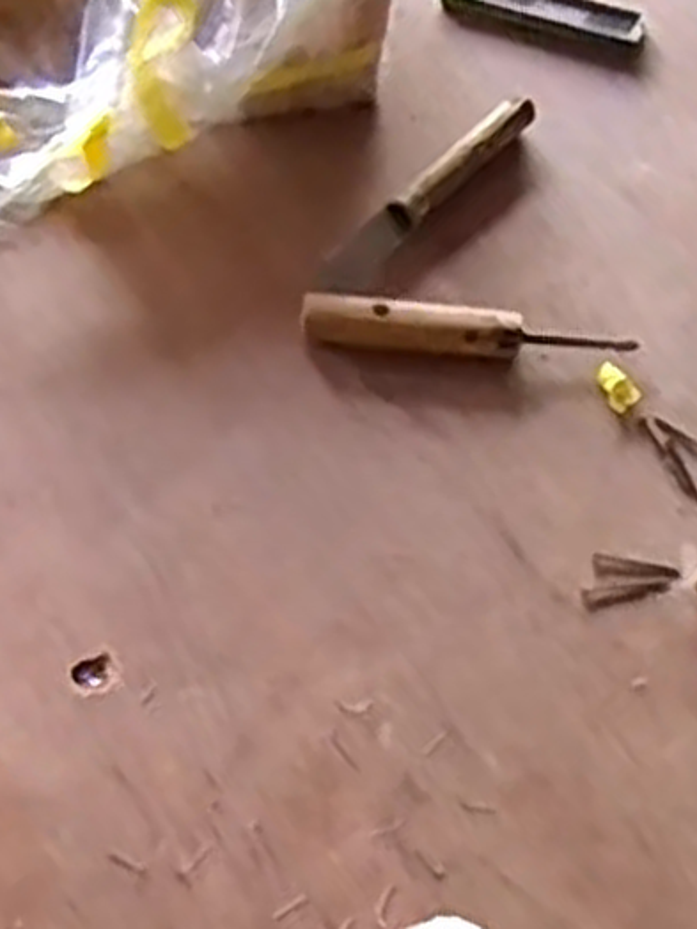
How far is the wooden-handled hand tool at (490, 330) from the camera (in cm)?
75.4
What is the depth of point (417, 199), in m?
0.79
